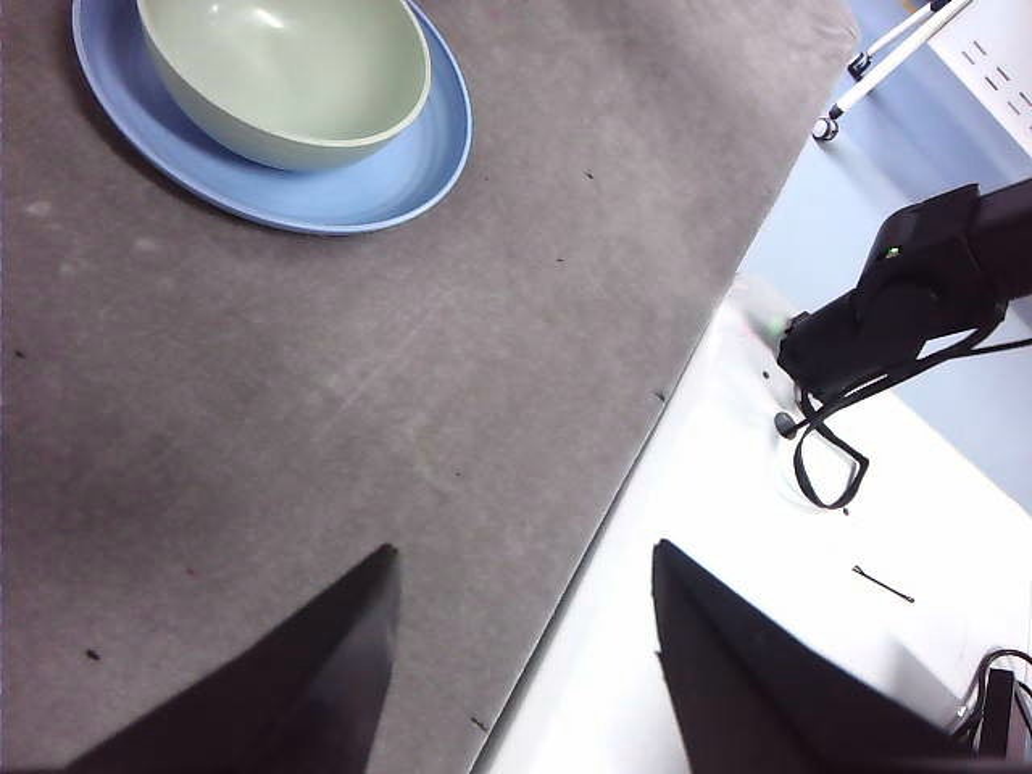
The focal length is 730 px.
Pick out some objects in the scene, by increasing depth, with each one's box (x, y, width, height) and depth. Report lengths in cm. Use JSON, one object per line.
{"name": "light green bowl", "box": [137, 0, 294, 171], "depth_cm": 40.4}
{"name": "blue plate", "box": [73, 0, 399, 234], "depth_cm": 41.8}

